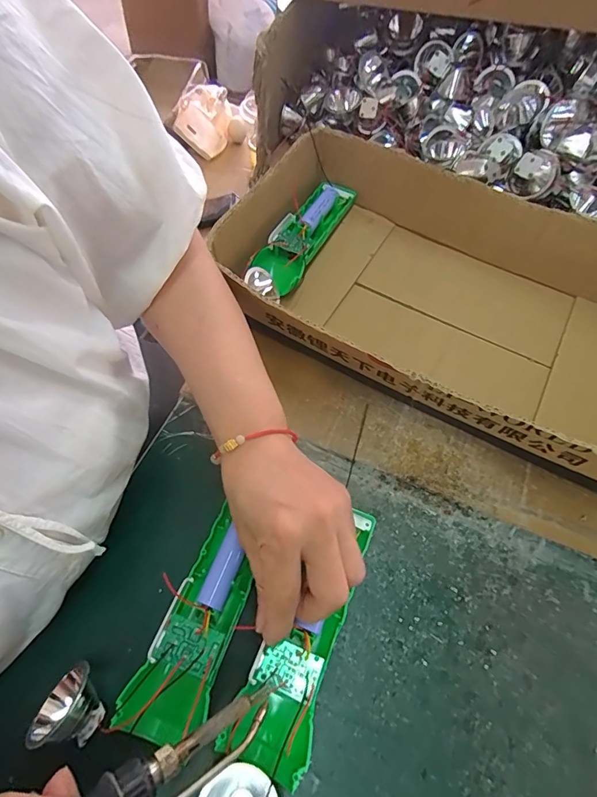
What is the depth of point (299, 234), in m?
0.42
